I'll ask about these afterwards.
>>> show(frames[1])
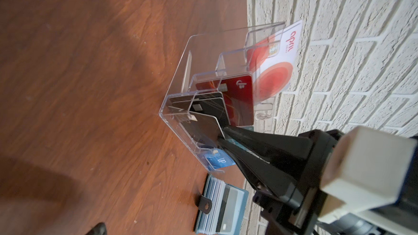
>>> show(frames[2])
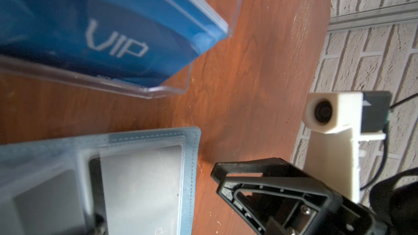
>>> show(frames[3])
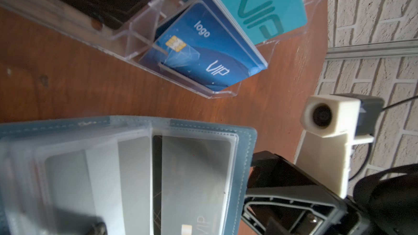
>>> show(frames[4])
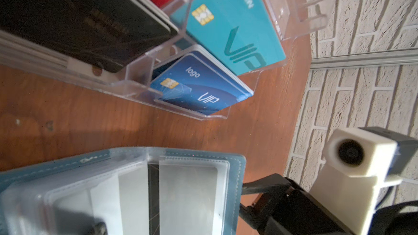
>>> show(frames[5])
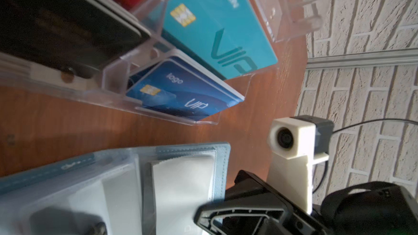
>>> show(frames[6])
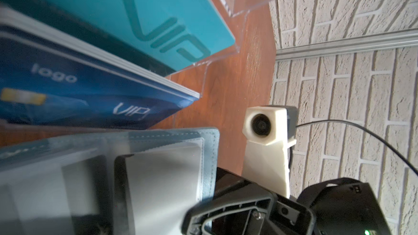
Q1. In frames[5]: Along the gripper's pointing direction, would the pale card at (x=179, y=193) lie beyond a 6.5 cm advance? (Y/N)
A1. N

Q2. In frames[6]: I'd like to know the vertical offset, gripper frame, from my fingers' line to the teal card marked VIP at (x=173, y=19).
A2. The end-effector-frame vertical offset from the gripper line to the teal card marked VIP at (x=173, y=19) comes out to 9.8 cm up.

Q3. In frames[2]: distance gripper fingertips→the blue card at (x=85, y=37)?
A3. The gap between the jaw tips and the blue card at (x=85, y=37) is about 9.7 cm.

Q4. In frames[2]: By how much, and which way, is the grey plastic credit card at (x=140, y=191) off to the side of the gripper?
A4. The side offset from the fingertips to the grey plastic credit card at (x=140, y=191) works out to 3.0 cm to the left.

